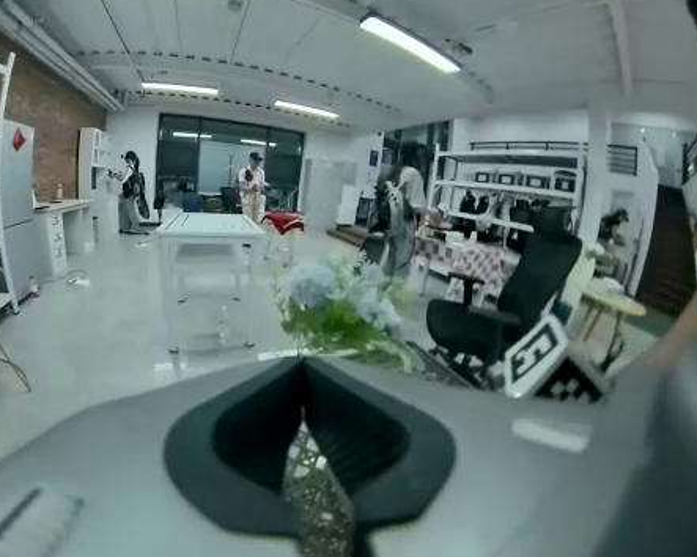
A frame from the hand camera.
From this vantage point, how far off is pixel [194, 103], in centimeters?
316.6 centimeters

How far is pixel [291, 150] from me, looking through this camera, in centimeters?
460.9 centimeters

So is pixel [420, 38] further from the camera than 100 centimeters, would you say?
Yep

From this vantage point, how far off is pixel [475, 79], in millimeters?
2391 millimeters

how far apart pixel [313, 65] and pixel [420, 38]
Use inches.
68.4 inches

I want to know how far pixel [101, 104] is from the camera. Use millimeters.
2095 millimeters

